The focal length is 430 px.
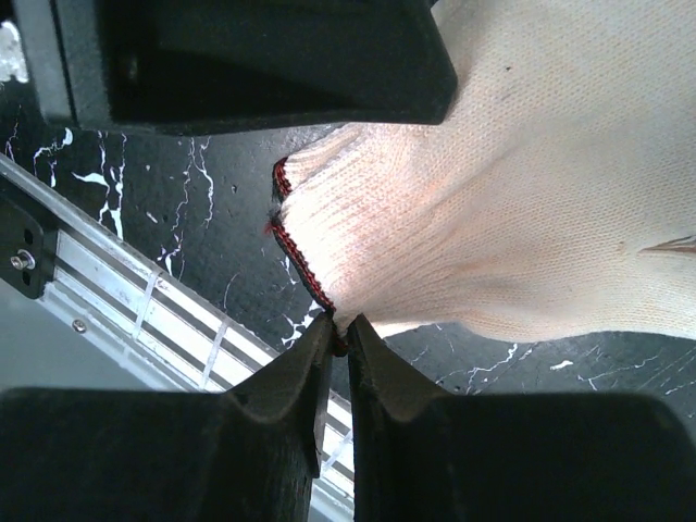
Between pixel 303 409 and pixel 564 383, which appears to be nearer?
pixel 303 409

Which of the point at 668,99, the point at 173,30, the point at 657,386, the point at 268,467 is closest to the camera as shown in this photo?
the point at 268,467

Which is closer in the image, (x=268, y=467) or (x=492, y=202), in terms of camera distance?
(x=268, y=467)

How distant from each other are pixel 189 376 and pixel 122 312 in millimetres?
57

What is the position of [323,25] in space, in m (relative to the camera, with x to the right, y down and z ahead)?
(-0.005, -0.045, 0.079)

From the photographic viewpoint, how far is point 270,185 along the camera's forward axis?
0.601 feet

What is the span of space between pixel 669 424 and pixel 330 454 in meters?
0.240

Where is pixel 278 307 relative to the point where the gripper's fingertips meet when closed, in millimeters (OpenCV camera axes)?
(-32, 1, 63)

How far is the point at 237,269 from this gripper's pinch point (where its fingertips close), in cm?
8.3

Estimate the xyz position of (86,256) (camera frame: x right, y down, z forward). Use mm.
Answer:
(-155, -6, 250)

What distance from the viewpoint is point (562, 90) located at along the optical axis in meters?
0.103

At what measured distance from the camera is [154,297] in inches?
9.57

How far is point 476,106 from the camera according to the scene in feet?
0.349

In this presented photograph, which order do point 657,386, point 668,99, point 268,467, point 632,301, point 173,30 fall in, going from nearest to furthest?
1. point 268,467
2. point 173,30
3. point 668,99
4. point 632,301
5. point 657,386

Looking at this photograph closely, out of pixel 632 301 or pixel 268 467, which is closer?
pixel 268 467

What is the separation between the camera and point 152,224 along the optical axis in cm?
21.9

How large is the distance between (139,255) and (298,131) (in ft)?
0.405

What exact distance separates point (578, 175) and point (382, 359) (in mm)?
72

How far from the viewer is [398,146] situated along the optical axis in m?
0.117

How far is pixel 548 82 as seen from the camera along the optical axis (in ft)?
0.336

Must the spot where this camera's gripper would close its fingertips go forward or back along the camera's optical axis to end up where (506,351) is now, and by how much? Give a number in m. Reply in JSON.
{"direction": "forward", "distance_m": 0.028}

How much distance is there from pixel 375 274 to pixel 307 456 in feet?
0.241

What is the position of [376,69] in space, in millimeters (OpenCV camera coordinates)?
(6, -41, 89)

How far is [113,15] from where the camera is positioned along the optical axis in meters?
0.061

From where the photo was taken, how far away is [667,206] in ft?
0.363

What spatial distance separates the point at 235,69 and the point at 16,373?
38.2 centimetres

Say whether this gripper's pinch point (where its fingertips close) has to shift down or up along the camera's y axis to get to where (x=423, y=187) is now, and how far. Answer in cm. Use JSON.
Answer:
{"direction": "up", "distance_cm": 4.1}
